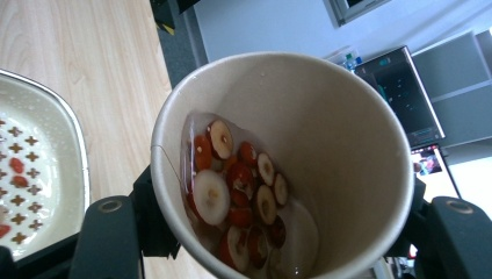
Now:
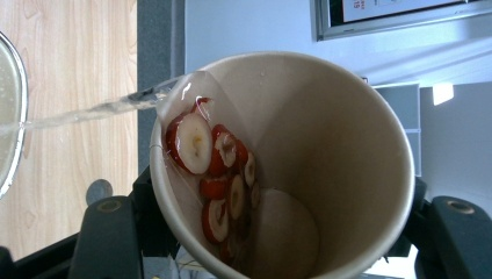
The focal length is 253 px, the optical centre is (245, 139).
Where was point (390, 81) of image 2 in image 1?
[437, 39]
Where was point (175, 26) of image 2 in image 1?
[199, 61]
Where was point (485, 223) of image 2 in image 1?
on the gripper
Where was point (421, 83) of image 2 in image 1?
[475, 29]
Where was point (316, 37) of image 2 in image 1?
[337, 22]
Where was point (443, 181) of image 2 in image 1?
out of view
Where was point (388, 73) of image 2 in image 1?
[430, 32]
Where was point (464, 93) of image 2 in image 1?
out of view
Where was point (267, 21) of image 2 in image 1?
[283, 26]
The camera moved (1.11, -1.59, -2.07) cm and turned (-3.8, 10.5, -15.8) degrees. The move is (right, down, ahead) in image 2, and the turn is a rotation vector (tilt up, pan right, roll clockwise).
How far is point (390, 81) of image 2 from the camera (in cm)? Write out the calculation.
In image 1: (437, 39)
Lens distortion: small
Corrected for the turn = (437, 39) rotated by (3.8, -10.5, 15.8) degrees = (395, 78)
Disparity in x = 395 - 390 = 5 px, too small to triangulate
Depth by eye ≈ 173.9 cm
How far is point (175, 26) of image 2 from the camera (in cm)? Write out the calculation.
In image 1: (199, 61)
Lens distortion: small
Corrected for the turn = (199, 61) rotated by (3.8, -10.5, 15.8) degrees = (175, 21)
Disparity in y = 21 - 26 = -5 px, too small to triangulate
Depth by eye ≈ 164.4 cm
